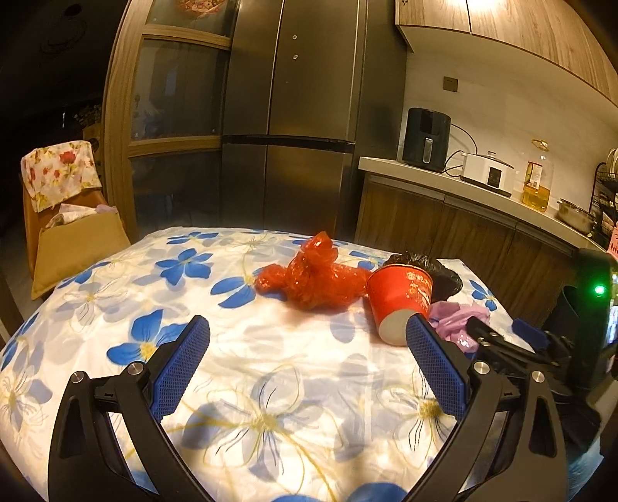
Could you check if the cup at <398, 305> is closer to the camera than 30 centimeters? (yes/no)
yes

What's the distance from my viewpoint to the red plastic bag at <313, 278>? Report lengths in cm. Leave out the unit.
24.4

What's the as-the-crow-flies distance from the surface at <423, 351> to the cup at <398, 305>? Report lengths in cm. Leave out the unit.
12.7

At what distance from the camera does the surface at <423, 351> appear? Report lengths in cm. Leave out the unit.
9.0

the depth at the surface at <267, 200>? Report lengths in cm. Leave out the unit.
100.4

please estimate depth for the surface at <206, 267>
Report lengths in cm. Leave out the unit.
32.0

